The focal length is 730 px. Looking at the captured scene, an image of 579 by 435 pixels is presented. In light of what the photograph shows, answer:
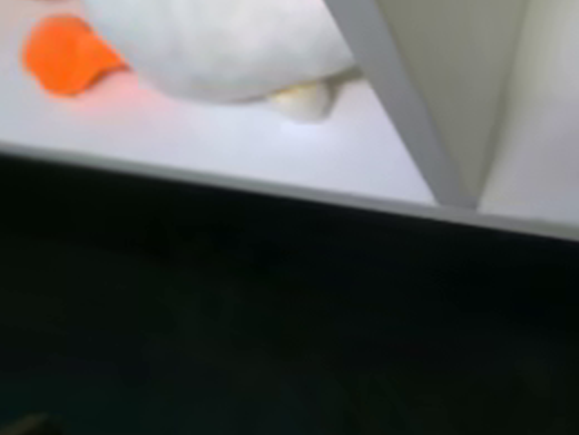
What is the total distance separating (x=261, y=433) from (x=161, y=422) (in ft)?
0.166

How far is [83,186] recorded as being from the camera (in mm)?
424

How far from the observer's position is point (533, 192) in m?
0.224

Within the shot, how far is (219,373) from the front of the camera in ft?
1.136

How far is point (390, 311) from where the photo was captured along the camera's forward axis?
32.4 cm

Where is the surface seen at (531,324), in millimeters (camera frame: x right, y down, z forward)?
(102, 45, 296)

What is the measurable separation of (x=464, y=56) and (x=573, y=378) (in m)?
0.154

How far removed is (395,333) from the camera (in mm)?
319

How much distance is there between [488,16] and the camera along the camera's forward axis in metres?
0.213

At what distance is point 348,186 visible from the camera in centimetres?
25.2

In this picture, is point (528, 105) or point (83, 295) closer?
point (528, 105)

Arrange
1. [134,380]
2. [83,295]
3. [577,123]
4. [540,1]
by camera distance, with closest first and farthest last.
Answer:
1. [577,123]
2. [540,1]
3. [134,380]
4. [83,295]

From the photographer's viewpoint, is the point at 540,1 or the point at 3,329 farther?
the point at 3,329

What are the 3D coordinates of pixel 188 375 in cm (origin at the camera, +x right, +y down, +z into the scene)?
(-4.5, 7.3, 35.2)

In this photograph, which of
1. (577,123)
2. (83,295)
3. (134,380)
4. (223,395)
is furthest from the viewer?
(83,295)

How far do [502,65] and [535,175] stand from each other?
3.9cm

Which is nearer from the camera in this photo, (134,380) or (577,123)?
(577,123)

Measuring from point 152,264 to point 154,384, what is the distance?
0.061 metres

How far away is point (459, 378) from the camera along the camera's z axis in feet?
0.984

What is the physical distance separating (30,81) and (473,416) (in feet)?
0.771

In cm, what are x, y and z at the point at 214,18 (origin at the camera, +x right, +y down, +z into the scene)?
(-2.2, -6.1, 22.9)

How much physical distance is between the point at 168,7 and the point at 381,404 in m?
0.180

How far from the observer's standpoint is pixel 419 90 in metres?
0.168
